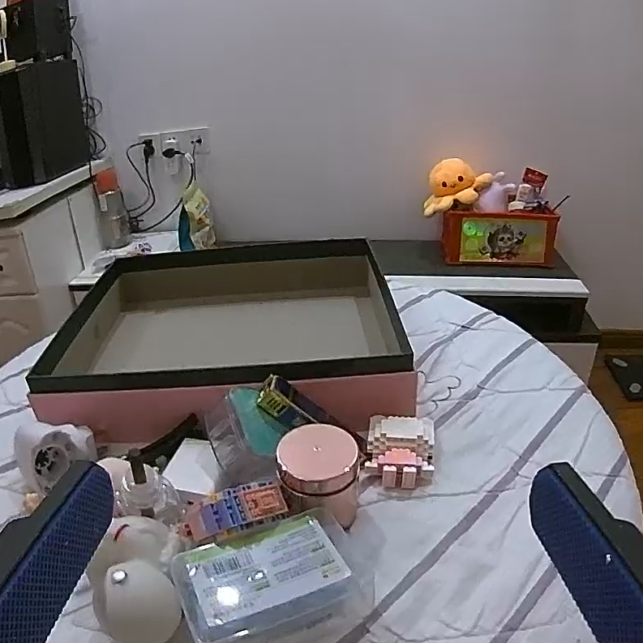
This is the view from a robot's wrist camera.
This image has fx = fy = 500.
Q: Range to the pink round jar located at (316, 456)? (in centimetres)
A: 26.2 centimetres
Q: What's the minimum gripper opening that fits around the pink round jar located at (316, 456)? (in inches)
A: 1.6 inches
